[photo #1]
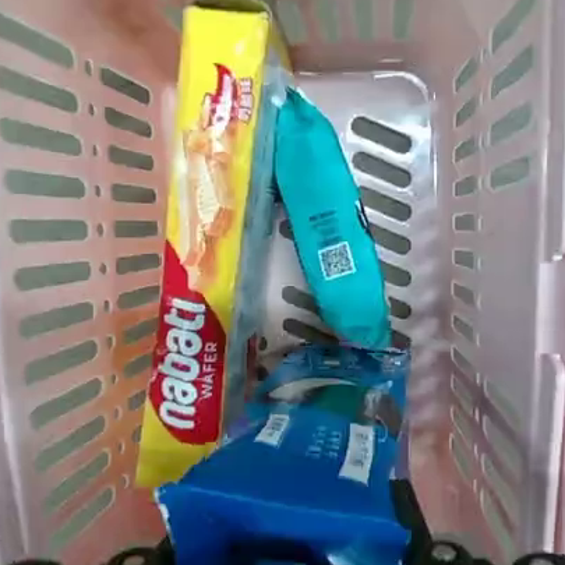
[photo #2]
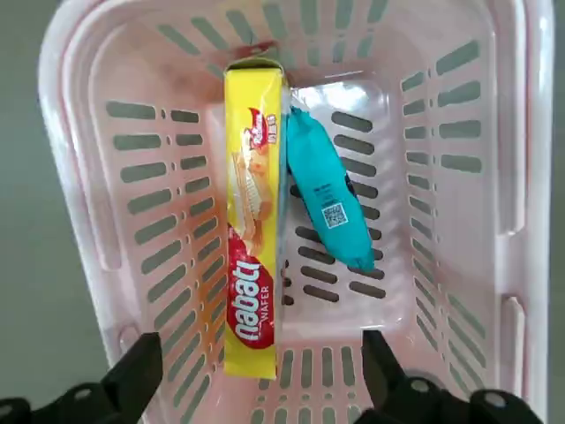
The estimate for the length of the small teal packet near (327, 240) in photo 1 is 12.4 cm.
